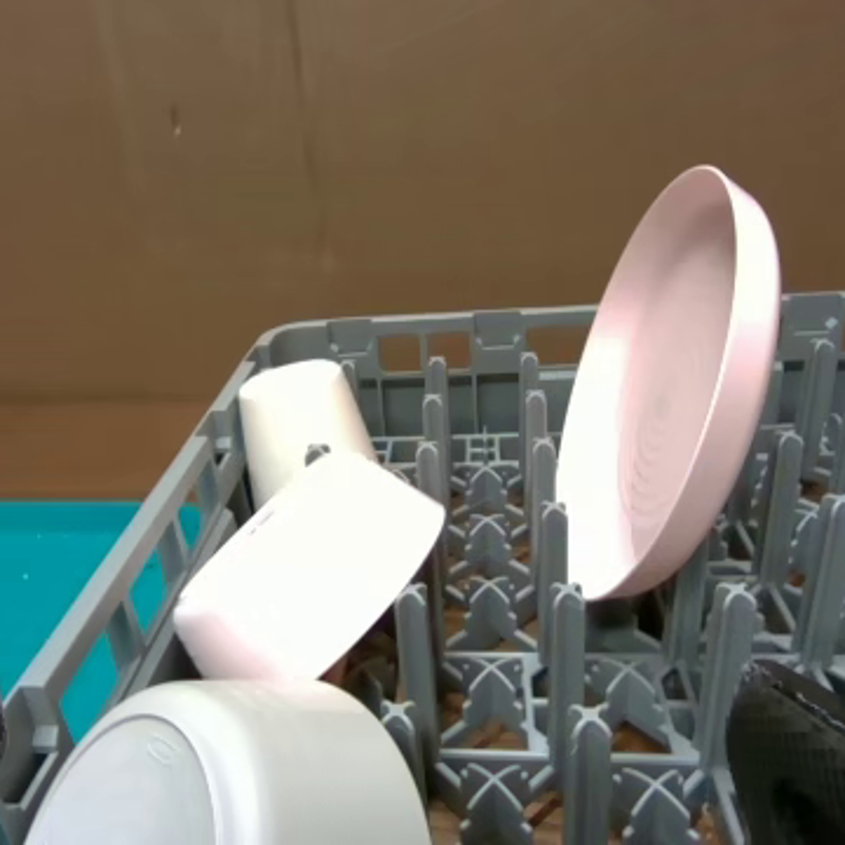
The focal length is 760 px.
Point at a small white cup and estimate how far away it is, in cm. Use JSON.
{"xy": [299, 407], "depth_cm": 38.1}
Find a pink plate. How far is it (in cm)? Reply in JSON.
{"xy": [679, 353], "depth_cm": 34.2}
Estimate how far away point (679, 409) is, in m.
0.33
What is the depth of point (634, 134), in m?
0.52
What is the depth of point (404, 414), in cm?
51.4
